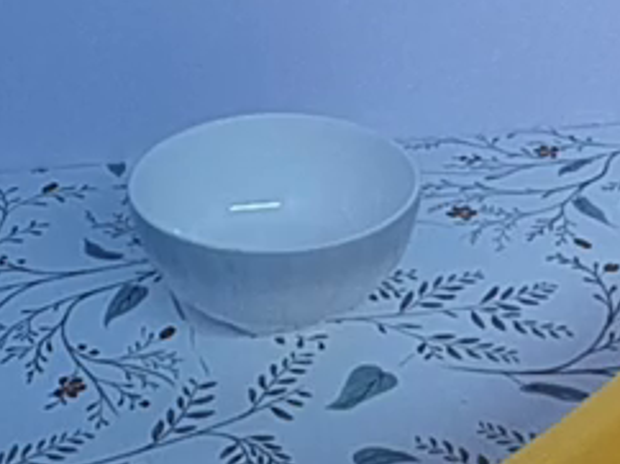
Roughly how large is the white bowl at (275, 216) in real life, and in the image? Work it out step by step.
Real size ≈ 11.5 cm
Edge pixels: (148, 256), (416, 176)
Apparent size = √((416 − 148)² + (256 − 176)²) = 280 px
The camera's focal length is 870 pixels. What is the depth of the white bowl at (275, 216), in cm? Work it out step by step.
Depth = focal length × real size ÷ apparent size = 870 × 11.5 ÷ 280 = 35.7 cm
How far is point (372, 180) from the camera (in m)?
0.38
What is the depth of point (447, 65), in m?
0.49
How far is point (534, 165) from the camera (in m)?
0.47
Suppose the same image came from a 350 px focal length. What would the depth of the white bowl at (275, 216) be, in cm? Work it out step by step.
Depth = focal length × real size ÷ apparent size = 350 × 11.5 ÷ 280 = 14.4 cm
